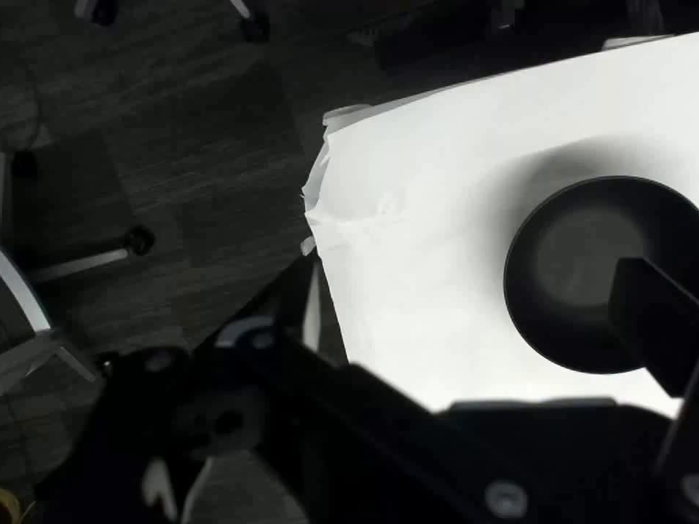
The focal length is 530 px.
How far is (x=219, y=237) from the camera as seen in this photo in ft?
4.400

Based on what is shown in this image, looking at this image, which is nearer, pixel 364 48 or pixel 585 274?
pixel 585 274

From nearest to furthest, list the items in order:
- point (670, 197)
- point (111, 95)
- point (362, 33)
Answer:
point (670, 197) < point (362, 33) < point (111, 95)

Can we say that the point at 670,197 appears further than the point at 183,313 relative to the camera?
No

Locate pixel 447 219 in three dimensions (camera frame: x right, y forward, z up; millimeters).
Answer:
(91, 489, 39)

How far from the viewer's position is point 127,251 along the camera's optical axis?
4.474 ft

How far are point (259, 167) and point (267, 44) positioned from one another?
0.275 meters

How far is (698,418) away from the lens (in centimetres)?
7.7

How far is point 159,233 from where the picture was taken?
1374mm

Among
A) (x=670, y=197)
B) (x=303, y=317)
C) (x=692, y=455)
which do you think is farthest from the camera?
(x=670, y=197)

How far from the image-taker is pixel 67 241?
1.436 metres

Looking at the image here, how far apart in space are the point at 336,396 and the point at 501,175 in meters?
0.419

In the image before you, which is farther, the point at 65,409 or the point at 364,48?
the point at 65,409

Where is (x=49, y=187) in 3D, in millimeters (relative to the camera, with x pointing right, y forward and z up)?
(-757, 1421, 189)

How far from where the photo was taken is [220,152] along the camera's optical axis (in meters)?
1.304

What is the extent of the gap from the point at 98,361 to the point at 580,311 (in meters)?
1.356

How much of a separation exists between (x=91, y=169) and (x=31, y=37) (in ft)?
1.108

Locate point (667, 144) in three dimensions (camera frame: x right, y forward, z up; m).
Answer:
(0.269, 0.435, 0.100)

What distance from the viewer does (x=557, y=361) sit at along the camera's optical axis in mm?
442

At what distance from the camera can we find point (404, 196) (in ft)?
1.621

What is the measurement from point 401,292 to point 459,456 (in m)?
0.439

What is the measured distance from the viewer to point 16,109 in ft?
4.606

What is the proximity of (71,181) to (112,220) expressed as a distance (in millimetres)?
142
